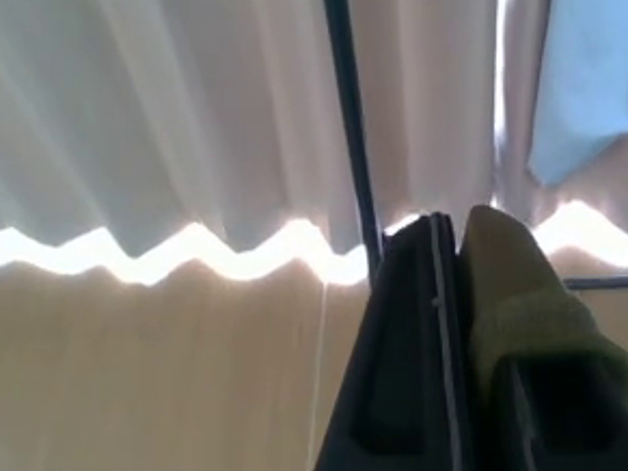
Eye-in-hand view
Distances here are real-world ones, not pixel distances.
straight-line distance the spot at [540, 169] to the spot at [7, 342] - 905 mm
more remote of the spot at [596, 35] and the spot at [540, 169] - the spot at [540, 169]
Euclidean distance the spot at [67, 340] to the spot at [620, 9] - 964 mm
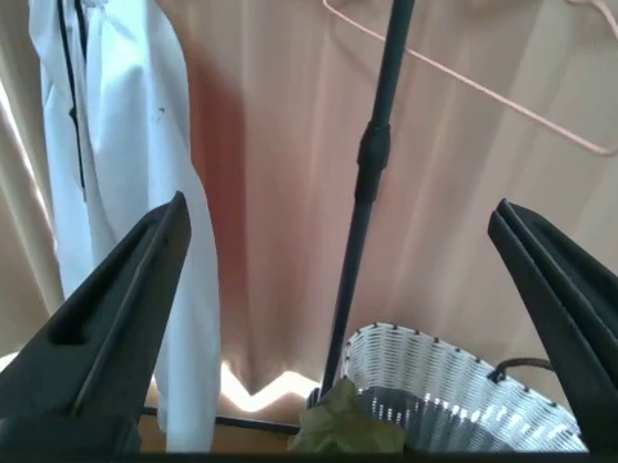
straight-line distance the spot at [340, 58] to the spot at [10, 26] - 432 mm
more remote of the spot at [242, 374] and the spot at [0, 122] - the spot at [242, 374]
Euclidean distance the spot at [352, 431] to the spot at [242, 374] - 585 mm
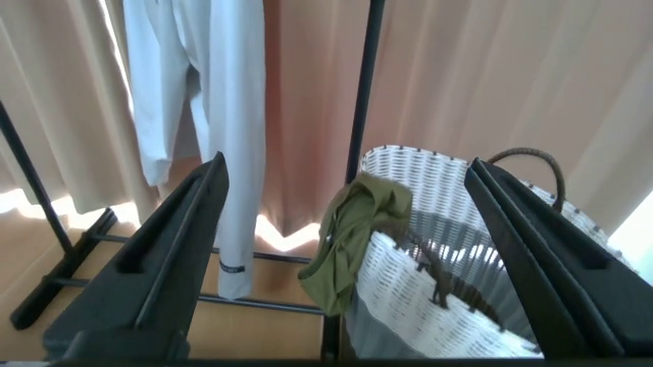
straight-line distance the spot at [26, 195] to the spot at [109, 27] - 606 mm
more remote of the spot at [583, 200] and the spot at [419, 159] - the spot at [583, 200]
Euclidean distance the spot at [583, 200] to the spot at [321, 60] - 778 mm
